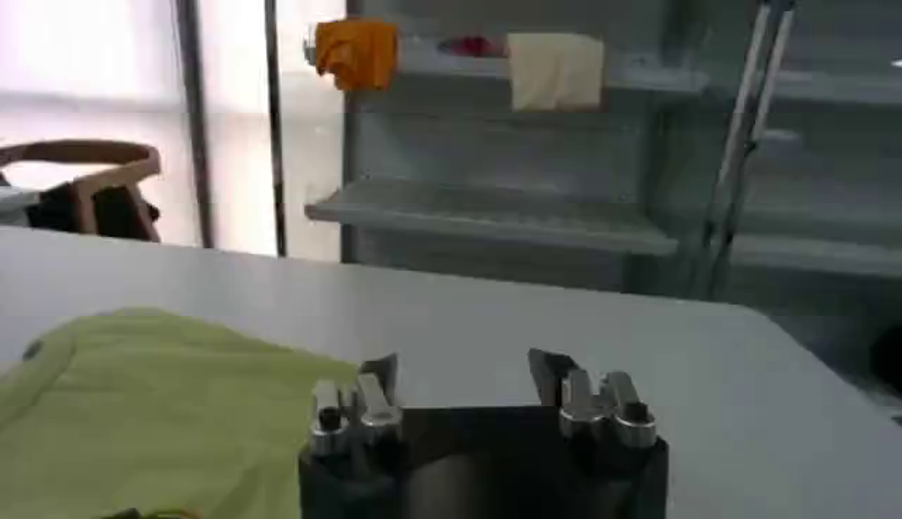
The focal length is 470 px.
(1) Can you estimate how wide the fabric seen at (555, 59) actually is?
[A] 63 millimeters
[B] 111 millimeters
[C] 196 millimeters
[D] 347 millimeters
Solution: [C] 196 millimeters
